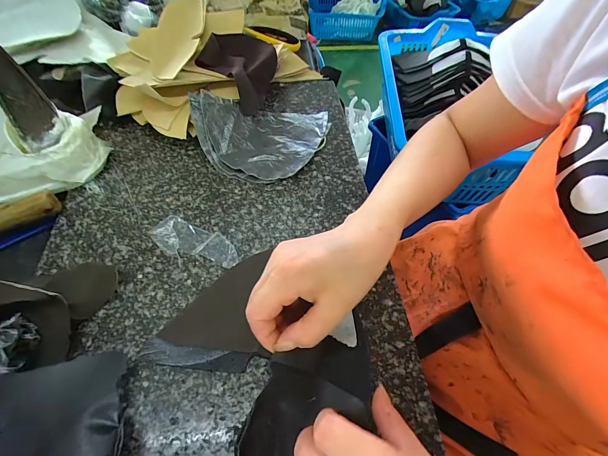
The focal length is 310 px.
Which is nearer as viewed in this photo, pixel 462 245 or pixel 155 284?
pixel 155 284

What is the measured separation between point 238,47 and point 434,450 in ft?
1.627

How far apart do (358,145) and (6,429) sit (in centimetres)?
131.6

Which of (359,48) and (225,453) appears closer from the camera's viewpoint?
(225,453)

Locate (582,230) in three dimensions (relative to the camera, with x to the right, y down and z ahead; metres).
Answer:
(0.168, 0.002, 0.185)

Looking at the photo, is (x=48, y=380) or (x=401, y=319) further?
(x=401, y=319)

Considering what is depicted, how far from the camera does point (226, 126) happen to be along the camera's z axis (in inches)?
15.08

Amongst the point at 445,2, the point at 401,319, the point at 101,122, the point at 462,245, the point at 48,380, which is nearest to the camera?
the point at 48,380

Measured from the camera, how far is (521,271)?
0.701ft

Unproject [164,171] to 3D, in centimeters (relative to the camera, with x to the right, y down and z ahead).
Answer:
(-17.0, -6.8, 37.3)

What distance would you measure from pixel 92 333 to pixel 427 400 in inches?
11.30

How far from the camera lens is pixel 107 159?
1.231ft

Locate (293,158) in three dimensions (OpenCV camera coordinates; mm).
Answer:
(-13, -86, 382)

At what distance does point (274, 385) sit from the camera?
239mm

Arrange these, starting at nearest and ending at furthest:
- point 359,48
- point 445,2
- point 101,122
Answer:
point 101,122 → point 445,2 → point 359,48

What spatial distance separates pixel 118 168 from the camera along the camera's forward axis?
37.4 cm

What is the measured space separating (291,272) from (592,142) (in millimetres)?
202

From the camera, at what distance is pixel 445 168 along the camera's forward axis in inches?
12.96

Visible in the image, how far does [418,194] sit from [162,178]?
289mm

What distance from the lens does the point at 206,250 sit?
0.316 metres

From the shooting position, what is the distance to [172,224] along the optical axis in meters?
0.329

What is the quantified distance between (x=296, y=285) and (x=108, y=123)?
376 millimetres

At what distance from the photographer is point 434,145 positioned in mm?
322
